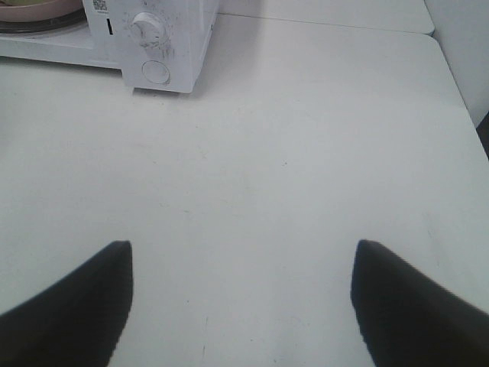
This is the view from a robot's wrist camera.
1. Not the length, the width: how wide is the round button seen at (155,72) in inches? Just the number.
1.4
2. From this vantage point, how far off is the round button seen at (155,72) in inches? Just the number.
19.5
